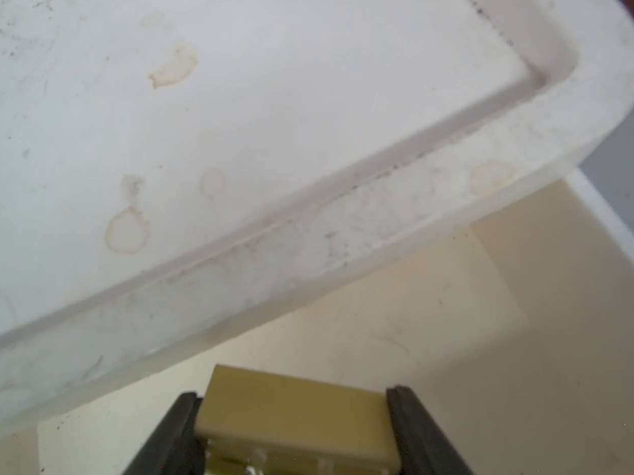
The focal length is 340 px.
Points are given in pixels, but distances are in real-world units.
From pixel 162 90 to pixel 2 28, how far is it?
4.12 inches

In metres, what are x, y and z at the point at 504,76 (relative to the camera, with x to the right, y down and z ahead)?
(0.051, -0.042, 0.096)

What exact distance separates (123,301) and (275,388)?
0.043 m

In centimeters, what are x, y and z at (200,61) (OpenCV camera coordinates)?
(-4.3, -6.0, 11.8)

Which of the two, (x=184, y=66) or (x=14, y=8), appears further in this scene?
(x=14, y=8)

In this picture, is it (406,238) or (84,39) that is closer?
(406,238)

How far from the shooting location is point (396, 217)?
3.19 inches

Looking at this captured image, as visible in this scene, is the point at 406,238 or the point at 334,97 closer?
the point at 406,238

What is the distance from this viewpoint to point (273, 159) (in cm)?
10.0

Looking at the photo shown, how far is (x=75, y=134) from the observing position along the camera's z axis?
0.115 m

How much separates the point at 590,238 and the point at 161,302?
11.9 cm

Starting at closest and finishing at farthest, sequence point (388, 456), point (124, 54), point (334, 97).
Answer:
1. point (388, 456)
2. point (334, 97)
3. point (124, 54)

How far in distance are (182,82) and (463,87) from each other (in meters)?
0.092

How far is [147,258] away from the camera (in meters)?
0.096

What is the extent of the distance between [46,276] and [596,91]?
6.04 inches

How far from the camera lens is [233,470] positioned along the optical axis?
0.281 ft

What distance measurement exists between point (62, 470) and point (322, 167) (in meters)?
0.192

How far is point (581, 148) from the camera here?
81mm

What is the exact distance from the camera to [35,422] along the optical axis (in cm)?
8.8

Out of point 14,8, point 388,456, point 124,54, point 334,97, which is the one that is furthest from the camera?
point 14,8

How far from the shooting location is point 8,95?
0.128 m

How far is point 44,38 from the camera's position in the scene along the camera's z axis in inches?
5.36

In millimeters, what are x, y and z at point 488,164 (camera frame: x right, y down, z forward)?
(39, -16, 81)
